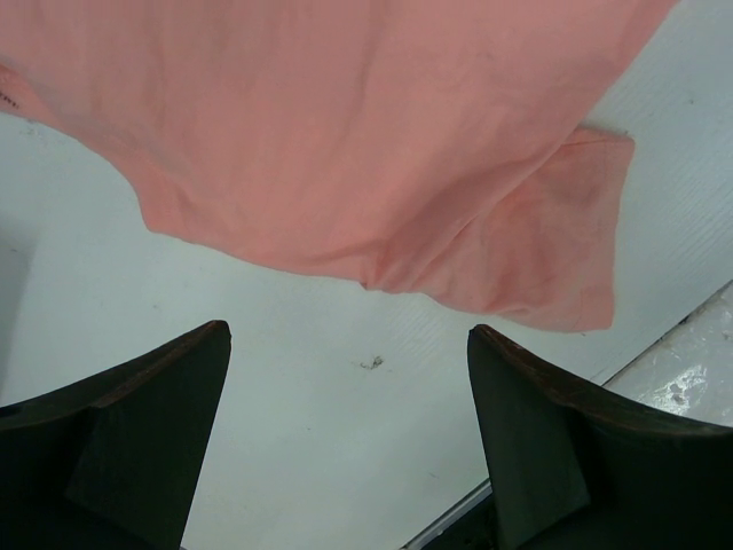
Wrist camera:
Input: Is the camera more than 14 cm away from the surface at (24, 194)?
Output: yes
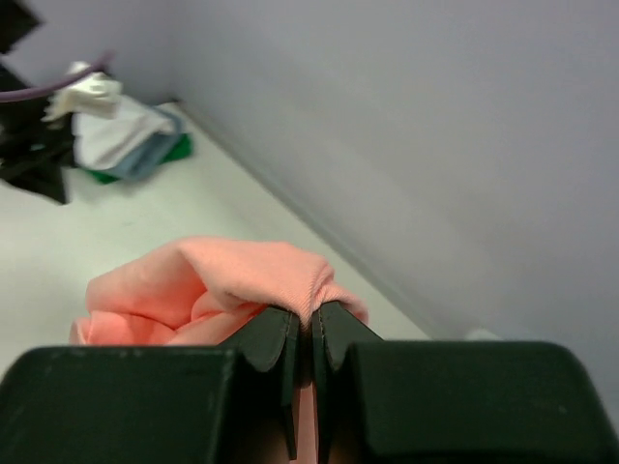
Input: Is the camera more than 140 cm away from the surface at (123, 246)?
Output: no
